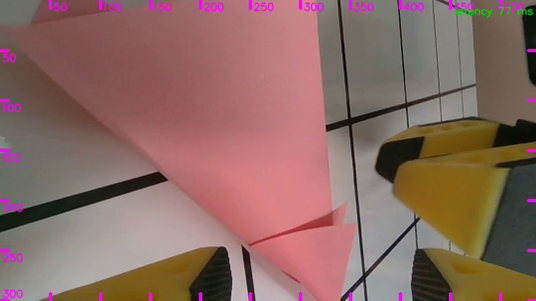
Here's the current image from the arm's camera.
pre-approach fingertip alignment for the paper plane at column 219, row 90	left 1.3 inches, up 1.0 inches
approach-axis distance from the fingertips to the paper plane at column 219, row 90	1.9 inches
